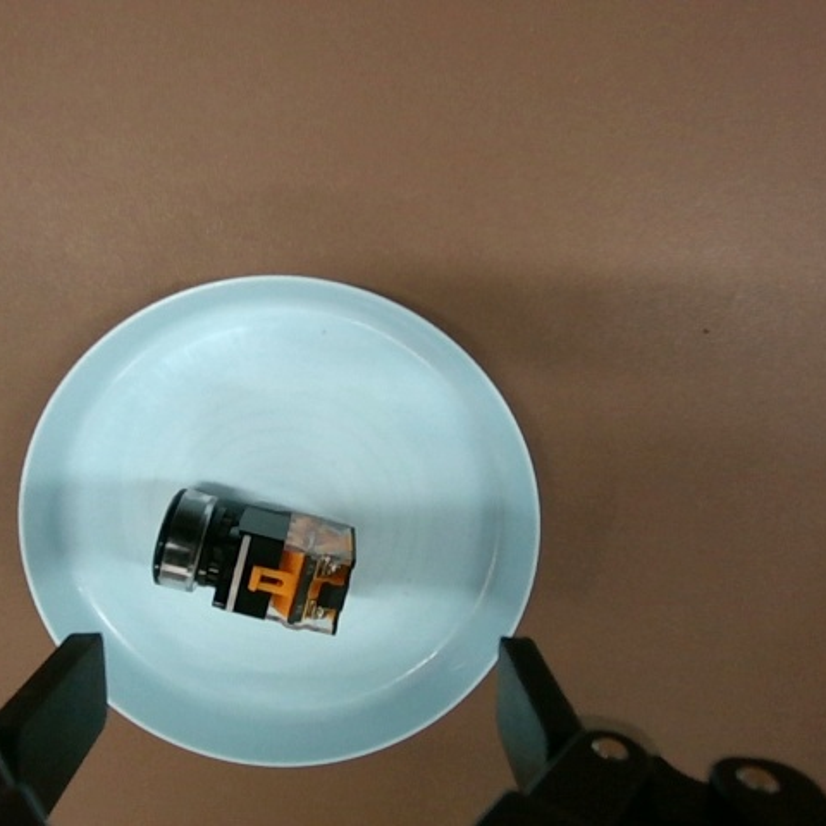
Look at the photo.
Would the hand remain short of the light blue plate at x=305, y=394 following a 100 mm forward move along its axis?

no

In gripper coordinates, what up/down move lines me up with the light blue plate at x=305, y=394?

64 mm up

